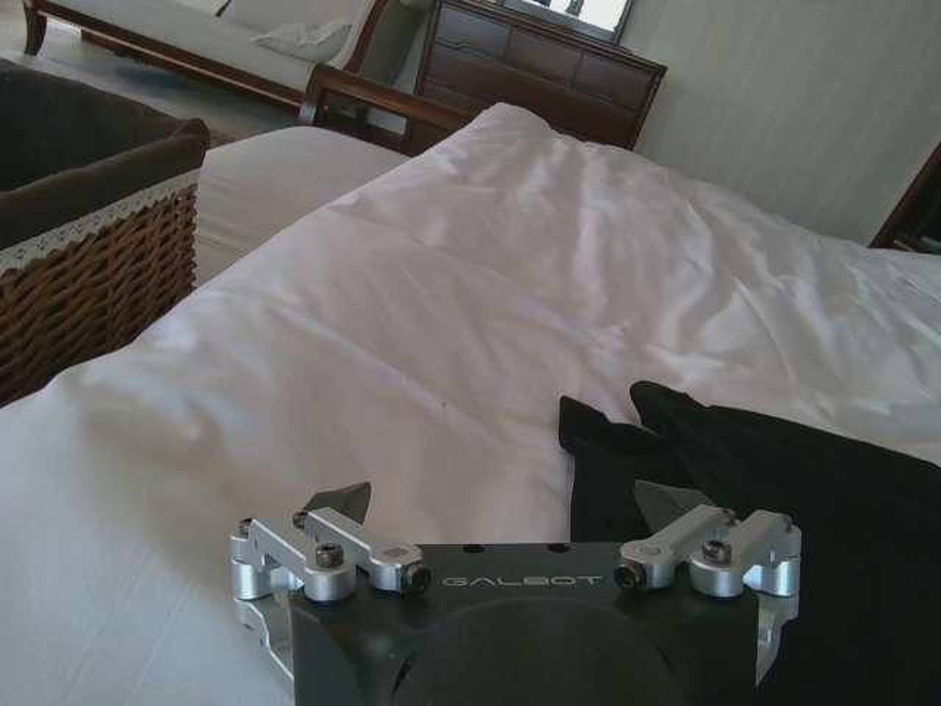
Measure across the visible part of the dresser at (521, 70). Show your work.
True size ~ 113.1 cm
Edges: (427, 39), (647, 113)
Size in the image = sqrt((647 - 427)**2 + (113 - 39)**2) = 232 px
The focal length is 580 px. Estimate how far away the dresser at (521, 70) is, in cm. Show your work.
Depth = focal length * true size / size in the image = 580 * 113.1 / 232 = 282.8 cm
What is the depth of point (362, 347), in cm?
32.5
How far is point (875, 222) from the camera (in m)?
3.311
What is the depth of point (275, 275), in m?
0.347
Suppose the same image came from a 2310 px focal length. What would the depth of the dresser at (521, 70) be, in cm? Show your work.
Depth = focal length * true size / size in the image = 2310 * 113.1 / 232 = 1126.1 cm
